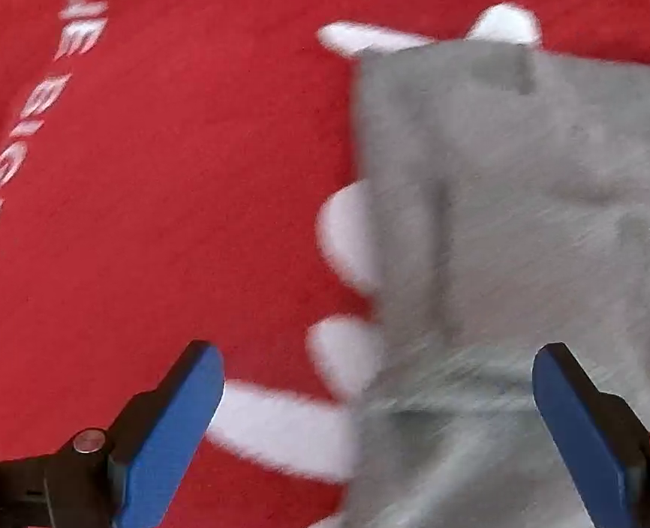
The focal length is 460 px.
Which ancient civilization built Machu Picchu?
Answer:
The Inca built Machu Picchu in the 15th century.
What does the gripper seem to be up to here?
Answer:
Probably handling or folding a cloth.
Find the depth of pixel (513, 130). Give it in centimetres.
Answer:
20.0
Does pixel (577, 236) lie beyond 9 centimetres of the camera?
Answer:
yep
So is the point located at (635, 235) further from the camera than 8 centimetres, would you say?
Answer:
yep
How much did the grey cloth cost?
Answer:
I can't tell the grey cloth's price from a photo.
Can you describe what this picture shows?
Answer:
A gripper with two blue-padded fingers is held over a soft grey cloth lying on a red fabric with white shapes and lettering.
